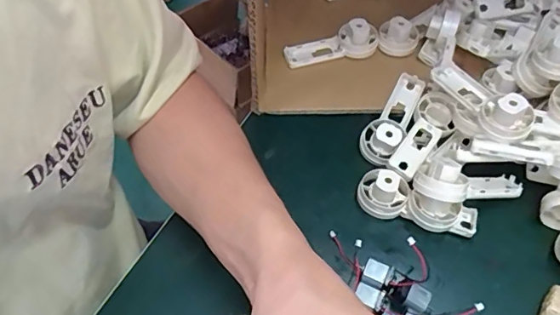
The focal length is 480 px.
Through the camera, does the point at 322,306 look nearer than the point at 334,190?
Yes

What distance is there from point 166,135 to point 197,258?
0.094 meters

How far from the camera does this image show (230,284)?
34.6 centimetres

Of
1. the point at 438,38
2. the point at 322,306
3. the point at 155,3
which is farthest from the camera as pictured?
the point at 438,38

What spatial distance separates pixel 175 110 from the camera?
361 millimetres

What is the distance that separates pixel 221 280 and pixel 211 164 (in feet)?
0.288

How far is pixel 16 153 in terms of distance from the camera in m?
0.249

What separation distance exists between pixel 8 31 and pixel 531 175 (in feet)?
1.273

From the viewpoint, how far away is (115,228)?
421 millimetres

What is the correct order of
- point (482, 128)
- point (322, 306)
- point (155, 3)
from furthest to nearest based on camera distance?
point (482, 128)
point (155, 3)
point (322, 306)

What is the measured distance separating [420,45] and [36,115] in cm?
36.0

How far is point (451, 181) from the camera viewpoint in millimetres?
348

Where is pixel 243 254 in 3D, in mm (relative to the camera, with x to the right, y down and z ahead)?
(-20, 55, 269)

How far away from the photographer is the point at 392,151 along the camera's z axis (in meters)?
0.402

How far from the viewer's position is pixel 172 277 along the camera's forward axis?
1.136ft

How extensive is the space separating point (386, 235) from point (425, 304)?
6.1 centimetres

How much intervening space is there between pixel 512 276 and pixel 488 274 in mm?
18

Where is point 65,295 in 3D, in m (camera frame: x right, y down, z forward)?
(-0.151, 0.097, 0.336)

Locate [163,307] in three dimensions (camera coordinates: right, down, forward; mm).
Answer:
(-82, 106, 335)

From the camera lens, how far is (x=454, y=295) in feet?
1.129

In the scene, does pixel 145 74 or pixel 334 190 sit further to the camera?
pixel 334 190

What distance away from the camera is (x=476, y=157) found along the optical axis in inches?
14.65
